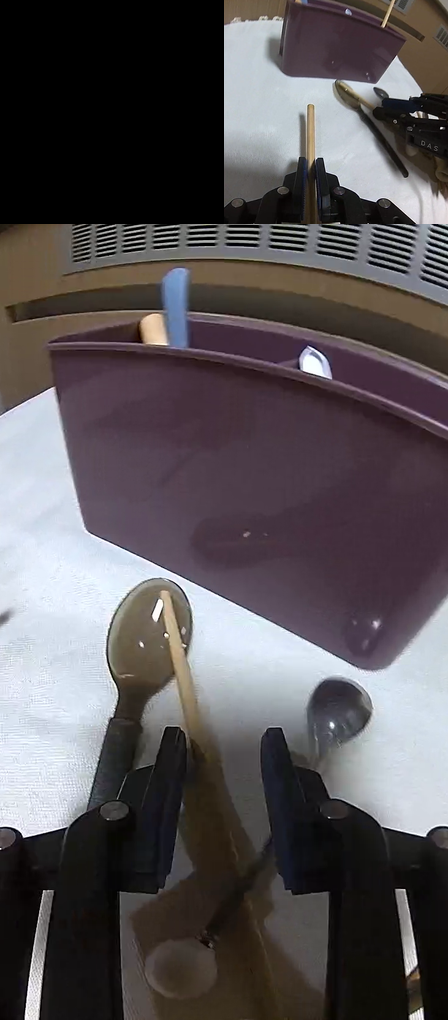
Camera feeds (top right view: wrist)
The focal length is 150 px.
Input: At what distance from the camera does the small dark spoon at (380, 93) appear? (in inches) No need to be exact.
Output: About 10 in.
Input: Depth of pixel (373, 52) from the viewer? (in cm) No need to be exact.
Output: 21 cm.
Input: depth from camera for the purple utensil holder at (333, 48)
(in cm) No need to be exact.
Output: It's roughly 18 cm from the lens.
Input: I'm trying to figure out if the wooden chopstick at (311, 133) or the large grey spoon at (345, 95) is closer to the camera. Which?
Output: Looks like the wooden chopstick.
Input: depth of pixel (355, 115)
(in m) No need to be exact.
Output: About 0.20 m from the camera.
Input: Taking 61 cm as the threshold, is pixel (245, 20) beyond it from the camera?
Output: No.
